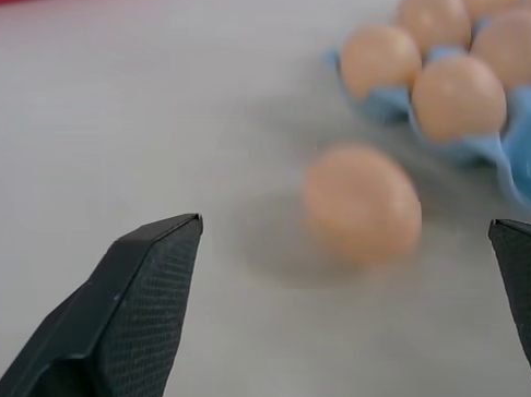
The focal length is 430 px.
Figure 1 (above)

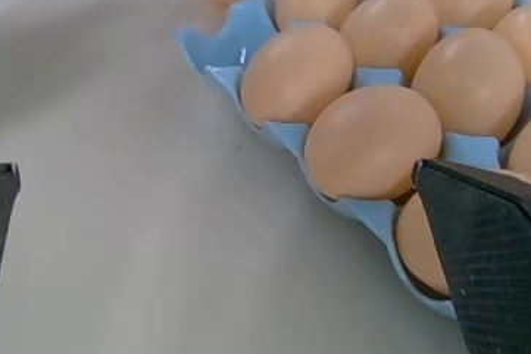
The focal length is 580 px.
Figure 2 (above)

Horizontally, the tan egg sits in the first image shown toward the right.
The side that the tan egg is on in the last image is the right.
